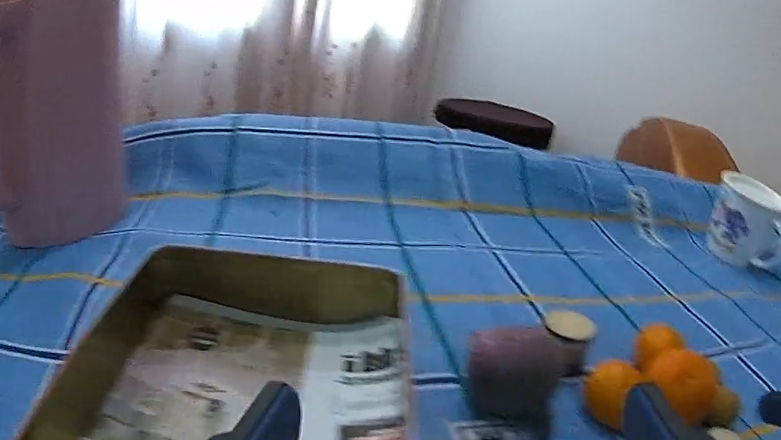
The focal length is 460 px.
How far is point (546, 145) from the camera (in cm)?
217.8
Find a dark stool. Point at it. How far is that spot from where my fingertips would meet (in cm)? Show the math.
Where the fingertips would meet: at (458, 383), depth ≈ 13.1 cm
Dark stool: at (511, 124), depth ≈ 208.7 cm
Ahead = object depth − fingertip depth = 208.7 − 13.1 = 195.6 cm
Right of the fingertips ≈ 25.0 cm
Down from the fingertips ≈ -69.2 cm
Distance = √(ahead² + right² + down²) = √(195.6² + 25.0² + (-69.2)²) = 209.0 cm
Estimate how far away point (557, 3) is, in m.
2.253
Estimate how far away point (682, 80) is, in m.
2.228
